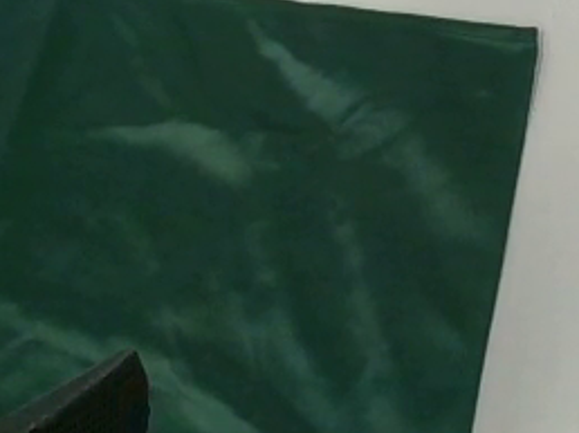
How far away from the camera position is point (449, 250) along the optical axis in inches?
14.78

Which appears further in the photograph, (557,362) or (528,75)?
(528,75)

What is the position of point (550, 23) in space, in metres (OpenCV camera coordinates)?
(0.122, -0.090, 0.399)

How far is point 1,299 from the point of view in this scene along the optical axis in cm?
40.6

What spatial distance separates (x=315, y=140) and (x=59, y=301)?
13.4cm

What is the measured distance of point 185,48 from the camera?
428 millimetres

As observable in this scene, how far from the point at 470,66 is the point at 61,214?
0.20 meters

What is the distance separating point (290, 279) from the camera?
1.262ft

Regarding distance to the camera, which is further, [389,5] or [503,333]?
[389,5]

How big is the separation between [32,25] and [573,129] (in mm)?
264

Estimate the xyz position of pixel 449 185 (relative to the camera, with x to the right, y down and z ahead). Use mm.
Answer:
(71, -14, 384)

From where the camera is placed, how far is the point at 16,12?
17.78 inches

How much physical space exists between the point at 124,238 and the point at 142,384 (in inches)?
10.10

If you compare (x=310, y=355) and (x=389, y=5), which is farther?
(x=389, y=5)

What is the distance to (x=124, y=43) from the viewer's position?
1.426 ft

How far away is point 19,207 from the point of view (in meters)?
0.42

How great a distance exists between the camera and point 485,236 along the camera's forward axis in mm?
374

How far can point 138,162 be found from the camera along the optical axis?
414 mm

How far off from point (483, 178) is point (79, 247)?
0.599 ft

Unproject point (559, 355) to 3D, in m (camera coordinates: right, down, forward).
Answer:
(0.112, 0.058, 0.354)

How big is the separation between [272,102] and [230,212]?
0.06 metres
